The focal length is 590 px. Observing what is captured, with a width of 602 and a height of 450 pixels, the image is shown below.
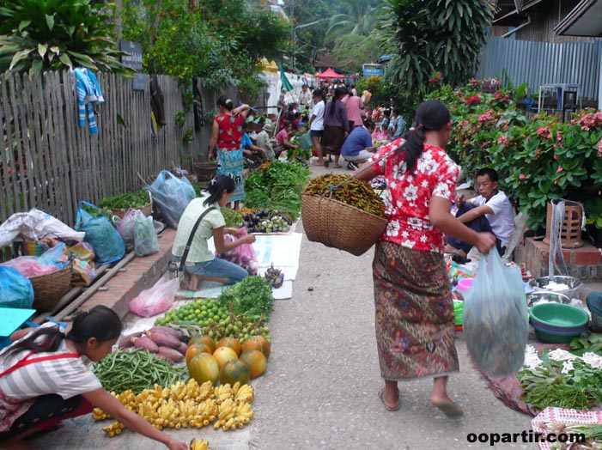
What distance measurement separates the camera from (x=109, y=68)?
8.12 metres

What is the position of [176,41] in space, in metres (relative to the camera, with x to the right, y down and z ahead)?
(-2.62, -3.85, 12.41)

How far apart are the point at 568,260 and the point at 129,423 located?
4766 millimetres

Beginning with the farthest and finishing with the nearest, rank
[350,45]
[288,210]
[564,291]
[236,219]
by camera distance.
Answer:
[350,45]
[288,210]
[236,219]
[564,291]

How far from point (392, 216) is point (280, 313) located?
7.92 feet

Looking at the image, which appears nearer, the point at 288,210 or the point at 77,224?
the point at 77,224

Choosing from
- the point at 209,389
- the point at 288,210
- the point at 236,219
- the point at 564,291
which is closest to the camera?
the point at 209,389

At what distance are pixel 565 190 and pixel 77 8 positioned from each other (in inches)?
241

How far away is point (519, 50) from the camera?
14.1 metres

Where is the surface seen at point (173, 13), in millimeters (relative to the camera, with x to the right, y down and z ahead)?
(-2869, -4746, 13242)

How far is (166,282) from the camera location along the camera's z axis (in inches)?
238

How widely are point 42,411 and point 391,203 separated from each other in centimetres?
234

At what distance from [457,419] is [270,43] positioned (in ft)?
60.1

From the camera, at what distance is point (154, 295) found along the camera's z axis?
18.9 ft

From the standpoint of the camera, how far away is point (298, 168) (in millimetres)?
12070

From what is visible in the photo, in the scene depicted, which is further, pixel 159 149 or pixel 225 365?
pixel 159 149

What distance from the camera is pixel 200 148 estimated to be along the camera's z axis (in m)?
13.4

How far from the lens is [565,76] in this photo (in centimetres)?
1294

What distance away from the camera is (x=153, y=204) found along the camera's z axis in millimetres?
8398

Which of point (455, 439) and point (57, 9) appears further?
point (57, 9)

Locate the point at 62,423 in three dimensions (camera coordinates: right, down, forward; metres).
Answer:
(-1.53, 1.27, 3.78)

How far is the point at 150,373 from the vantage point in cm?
420

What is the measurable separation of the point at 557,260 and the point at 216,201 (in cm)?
356
